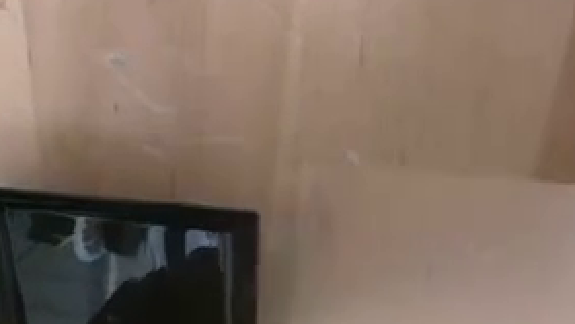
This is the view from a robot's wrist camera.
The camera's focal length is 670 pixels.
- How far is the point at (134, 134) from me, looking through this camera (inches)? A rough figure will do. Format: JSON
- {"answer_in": 4}
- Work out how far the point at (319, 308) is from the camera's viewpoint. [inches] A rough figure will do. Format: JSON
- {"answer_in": 4}
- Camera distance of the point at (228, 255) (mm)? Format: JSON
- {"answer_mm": 99}
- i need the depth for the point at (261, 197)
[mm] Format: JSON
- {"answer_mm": 109}
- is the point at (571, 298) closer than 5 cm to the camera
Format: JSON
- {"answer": false}
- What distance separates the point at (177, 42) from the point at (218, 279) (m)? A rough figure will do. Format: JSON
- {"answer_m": 0.04}
